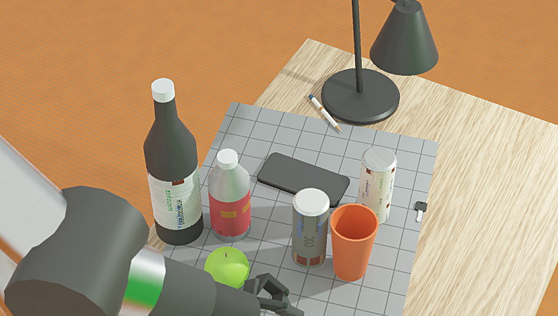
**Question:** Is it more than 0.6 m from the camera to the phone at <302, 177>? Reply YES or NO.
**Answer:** YES

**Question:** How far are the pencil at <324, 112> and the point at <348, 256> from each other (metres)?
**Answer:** 0.37 m

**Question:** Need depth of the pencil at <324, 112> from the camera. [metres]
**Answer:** 1.58 m

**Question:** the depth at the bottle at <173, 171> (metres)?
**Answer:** 1.26 m

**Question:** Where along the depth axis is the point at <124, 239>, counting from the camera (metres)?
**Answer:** 0.82 m

